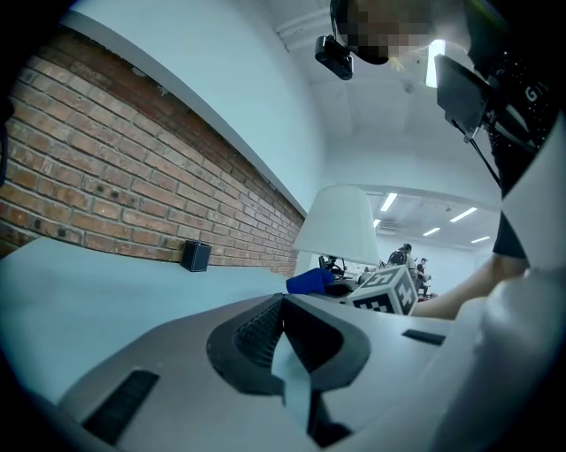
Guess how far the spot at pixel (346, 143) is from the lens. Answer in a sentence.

The camera's distance to the spot at pixel (346, 143) comes out to 2.05 m.

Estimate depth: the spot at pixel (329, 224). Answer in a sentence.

The camera sees the spot at pixel (329, 224) at a depth of 0.26 m.

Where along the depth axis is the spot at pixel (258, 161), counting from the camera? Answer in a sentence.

Looking through the camera, the spot at pixel (258, 161) is about 0.78 m away.

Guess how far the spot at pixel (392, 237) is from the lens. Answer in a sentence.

In camera coordinates, the spot at pixel (392, 237) has a depth of 4.47 m.

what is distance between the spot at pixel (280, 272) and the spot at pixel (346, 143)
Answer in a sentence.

From the spot at pixel (280, 272) to the spot at pixel (346, 143) it is 2.43 m.

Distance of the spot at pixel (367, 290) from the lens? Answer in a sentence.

The distance between the lens and the spot at pixel (367, 290) is 0.15 m.

